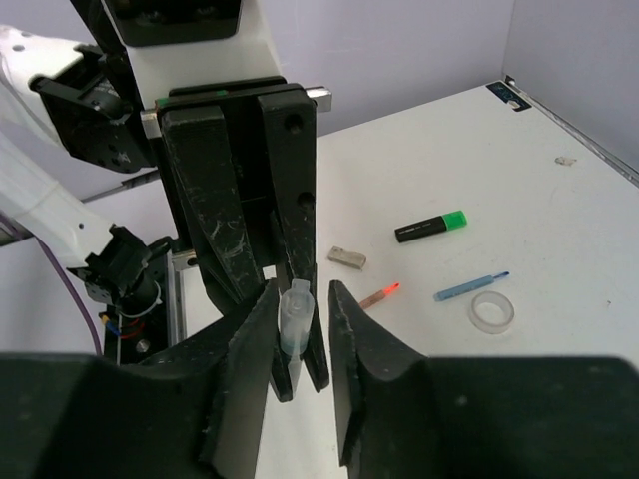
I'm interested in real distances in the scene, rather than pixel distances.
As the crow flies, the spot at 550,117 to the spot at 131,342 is 0.80 m.
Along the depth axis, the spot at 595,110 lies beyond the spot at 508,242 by 0.10 m.
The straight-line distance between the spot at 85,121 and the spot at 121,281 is 0.29 m.
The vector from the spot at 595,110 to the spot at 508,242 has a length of 0.32 m.
